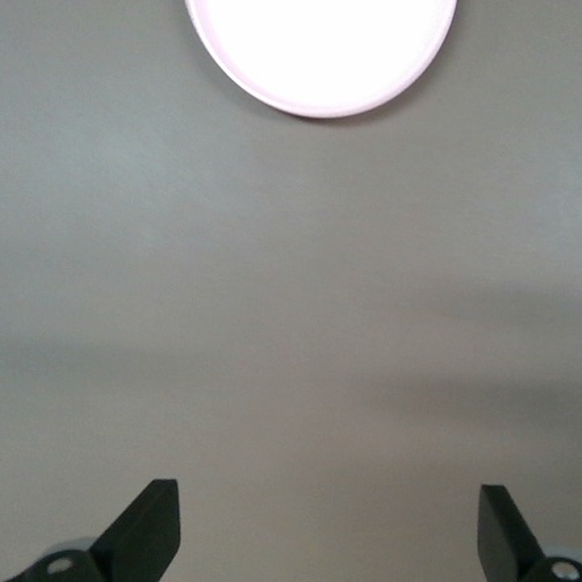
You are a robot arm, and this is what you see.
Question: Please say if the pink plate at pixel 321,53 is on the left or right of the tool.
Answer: Left.

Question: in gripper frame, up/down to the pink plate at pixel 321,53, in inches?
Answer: Up by 10 in.

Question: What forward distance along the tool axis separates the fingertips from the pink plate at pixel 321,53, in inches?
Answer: Approximately 10 in.

